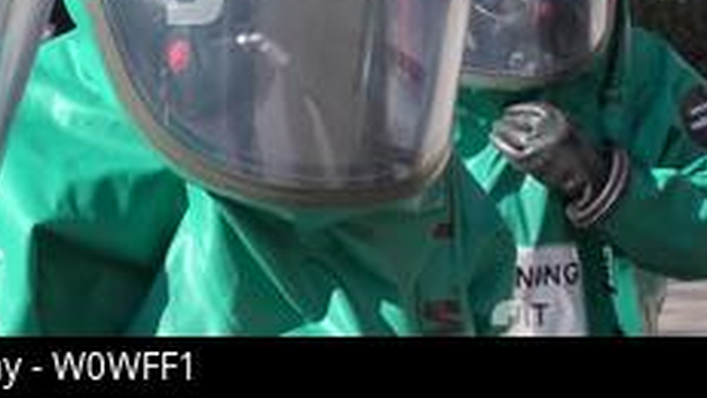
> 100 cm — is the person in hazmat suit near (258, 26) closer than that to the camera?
No.
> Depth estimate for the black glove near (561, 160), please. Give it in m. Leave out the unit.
3.20
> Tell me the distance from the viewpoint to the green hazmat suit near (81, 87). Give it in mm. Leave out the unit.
2635
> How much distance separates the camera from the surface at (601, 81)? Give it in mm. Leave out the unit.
3448
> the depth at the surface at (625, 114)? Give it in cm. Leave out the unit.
348
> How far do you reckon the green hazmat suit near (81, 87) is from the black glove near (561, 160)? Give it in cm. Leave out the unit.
77
